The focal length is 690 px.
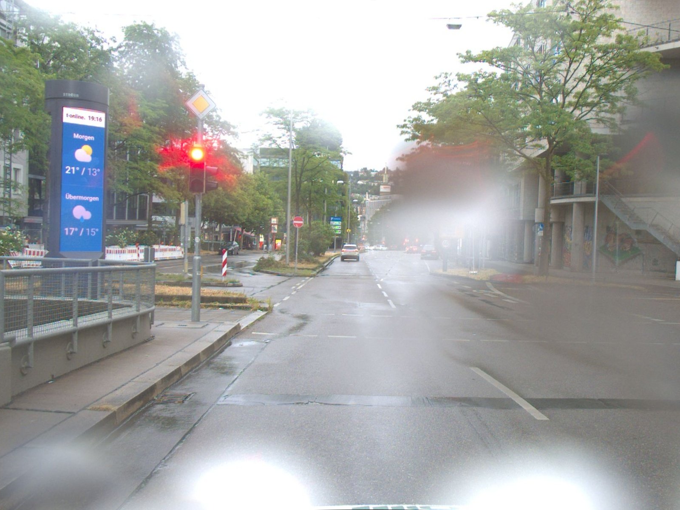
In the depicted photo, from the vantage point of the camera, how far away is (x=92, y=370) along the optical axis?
25.4 feet

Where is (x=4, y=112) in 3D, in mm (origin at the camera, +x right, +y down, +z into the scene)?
(-14385, -5814, 30082)

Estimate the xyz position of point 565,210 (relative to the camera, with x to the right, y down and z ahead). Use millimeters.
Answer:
(17369, -3293, 52029)

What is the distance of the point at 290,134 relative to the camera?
46459mm

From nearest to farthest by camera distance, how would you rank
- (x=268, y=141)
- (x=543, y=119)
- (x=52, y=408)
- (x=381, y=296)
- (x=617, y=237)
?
(x=52, y=408)
(x=381, y=296)
(x=543, y=119)
(x=617, y=237)
(x=268, y=141)

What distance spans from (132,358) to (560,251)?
48.0 metres

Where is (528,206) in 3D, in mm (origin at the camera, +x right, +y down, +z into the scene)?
(18214, -4434, 65456)

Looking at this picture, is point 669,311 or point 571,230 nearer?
point 669,311

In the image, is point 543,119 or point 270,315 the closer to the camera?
point 270,315

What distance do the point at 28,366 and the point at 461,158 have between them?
3933 cm

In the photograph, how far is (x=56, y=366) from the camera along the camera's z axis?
7.15m

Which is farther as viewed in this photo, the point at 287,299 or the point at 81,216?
the point at 287,299

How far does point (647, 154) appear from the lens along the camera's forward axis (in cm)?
5146

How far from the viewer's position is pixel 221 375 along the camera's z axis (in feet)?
27.8

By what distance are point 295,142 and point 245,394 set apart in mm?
40231

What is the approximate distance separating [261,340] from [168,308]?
542 cm

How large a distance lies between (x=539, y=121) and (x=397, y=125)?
17.6 metres

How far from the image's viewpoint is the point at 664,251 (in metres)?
40.5

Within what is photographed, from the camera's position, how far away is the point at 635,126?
40.7 metres

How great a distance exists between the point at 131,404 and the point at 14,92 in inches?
1103

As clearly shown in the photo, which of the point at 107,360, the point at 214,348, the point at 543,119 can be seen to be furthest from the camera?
the point at 543,119

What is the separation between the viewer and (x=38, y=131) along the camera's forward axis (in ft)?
113

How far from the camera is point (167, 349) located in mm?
9403
